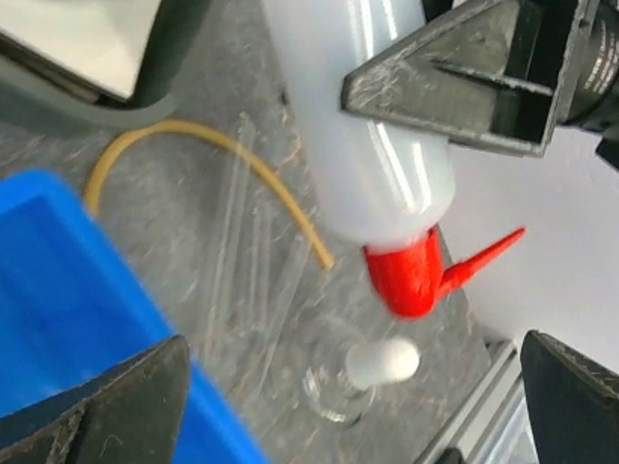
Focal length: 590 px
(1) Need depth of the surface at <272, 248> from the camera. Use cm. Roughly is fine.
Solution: Around 45 cm.
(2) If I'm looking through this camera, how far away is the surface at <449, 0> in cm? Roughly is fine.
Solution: Roughly 28 cm.
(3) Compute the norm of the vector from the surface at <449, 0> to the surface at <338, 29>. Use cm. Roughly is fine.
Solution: 10 cm
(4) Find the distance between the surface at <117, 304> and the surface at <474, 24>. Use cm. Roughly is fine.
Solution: They're about 18 cm apart.
